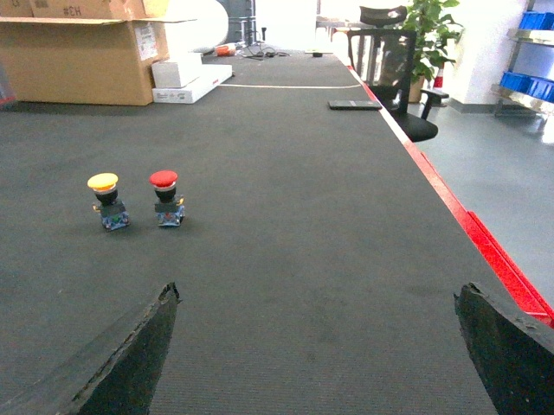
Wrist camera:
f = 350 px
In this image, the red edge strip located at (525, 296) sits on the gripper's right.
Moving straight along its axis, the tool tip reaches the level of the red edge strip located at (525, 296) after 0.232 meters.
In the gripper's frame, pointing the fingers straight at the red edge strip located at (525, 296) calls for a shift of 0.271 meters right and 0.216 meters down.
